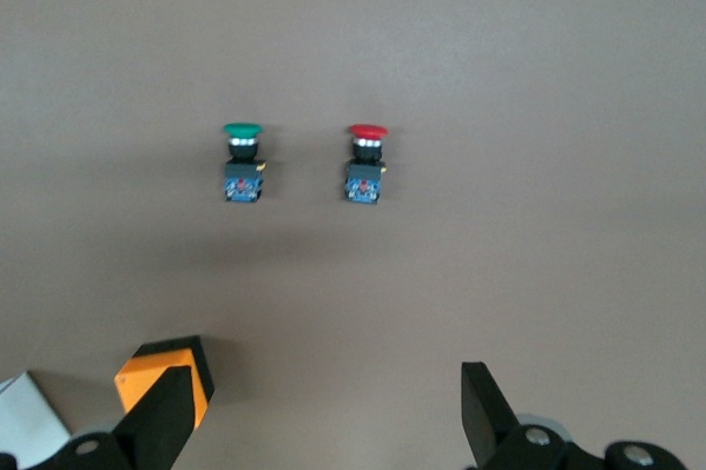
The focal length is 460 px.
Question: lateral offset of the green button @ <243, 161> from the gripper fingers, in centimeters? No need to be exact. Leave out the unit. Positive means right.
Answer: -10

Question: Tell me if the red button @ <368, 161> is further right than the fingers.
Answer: yes

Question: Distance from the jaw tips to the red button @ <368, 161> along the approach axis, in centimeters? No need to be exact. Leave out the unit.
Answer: 32

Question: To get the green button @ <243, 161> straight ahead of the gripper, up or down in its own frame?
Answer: up

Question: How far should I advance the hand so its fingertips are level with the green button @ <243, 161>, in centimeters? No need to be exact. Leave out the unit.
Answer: 31

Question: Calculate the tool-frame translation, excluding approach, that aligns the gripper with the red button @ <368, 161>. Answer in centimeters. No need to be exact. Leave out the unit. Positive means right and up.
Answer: 2, 7

